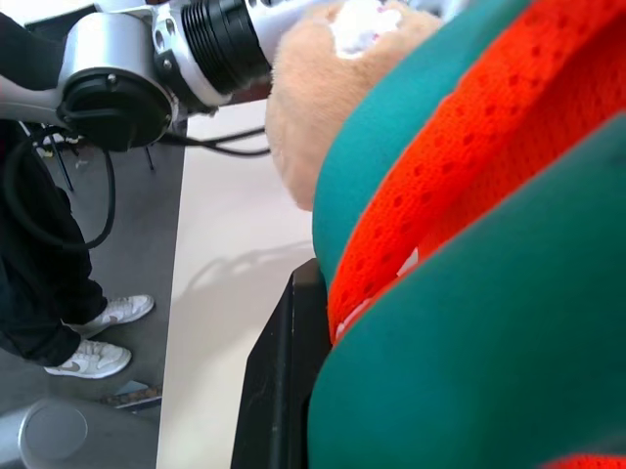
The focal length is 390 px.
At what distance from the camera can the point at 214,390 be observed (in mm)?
260

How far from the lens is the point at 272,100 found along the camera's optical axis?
10.8 cm

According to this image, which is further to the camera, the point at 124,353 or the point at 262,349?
the point at 124,353

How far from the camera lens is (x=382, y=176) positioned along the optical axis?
0.058 metres

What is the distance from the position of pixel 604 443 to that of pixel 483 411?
1.4cm

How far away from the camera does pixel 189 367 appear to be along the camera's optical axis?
0.274 metres

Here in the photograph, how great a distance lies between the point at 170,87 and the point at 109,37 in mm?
40

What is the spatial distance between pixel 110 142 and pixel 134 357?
869 millimetres

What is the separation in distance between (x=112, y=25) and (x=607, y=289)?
0.257m

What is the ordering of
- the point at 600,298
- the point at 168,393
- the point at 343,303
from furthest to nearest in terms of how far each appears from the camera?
1. the point at 168,393
2. the point at 343,303
3. the point at 600,298

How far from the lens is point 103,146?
0.240m

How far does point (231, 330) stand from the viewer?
11.53 inches

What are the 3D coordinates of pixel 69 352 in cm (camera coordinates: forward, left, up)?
(90.4, 56.4, -28.1)

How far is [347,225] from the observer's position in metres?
0.063

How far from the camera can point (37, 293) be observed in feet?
2.726

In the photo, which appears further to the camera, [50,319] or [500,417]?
[50,319]

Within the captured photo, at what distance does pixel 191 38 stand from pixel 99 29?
0.052 meters

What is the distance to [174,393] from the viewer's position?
0.262m

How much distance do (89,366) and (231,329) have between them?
821 millimetres

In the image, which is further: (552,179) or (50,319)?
(50,319)

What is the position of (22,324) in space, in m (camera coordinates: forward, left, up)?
(0.834, 0.624, -0.199)

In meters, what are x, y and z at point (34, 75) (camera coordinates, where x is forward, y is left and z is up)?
(0.220, 0.158, 0.092)

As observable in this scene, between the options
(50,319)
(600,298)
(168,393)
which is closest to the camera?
(600,298)
